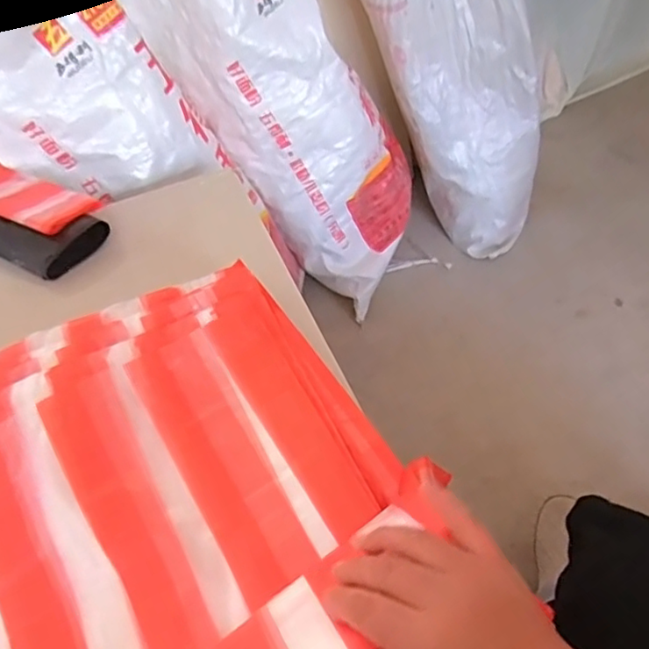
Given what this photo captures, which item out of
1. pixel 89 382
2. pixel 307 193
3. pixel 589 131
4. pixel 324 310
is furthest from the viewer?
pixel 589 131

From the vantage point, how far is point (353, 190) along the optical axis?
103.7 cm

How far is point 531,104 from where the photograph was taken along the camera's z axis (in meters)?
1.019

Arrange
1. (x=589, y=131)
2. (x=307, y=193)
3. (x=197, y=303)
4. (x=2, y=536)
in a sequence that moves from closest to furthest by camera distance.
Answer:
(x=2, y=536) < (x=197, y=303) < (x=307, y=193) < (x=589, y=131)

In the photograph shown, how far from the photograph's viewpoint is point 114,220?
0.739m

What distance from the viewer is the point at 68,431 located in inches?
18.17

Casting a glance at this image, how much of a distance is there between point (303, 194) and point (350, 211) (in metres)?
0.096

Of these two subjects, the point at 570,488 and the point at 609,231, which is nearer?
the point at 570,488

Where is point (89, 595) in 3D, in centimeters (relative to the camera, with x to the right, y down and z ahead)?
(-16.0, 18.7, 41.7)

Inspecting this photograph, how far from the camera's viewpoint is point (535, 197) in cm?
125.0

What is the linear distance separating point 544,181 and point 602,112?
0.285m

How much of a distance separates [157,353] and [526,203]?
0.929 meters

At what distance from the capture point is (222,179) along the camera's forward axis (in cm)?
75.7

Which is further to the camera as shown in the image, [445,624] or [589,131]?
[589,131]

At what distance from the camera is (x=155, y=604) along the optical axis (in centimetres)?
41.2

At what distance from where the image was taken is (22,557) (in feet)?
1.409

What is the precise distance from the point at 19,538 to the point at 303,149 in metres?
0.697

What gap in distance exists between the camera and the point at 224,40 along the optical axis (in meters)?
0.820

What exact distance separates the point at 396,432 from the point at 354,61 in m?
0.730

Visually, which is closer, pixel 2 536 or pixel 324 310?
pixel 2 536

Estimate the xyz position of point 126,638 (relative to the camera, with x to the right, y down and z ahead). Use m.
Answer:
(-0.130, 0.209, 0.402)

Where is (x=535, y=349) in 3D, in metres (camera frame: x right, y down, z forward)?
(0.393, 0.046, 1.067)

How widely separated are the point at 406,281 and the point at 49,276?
2.287ft
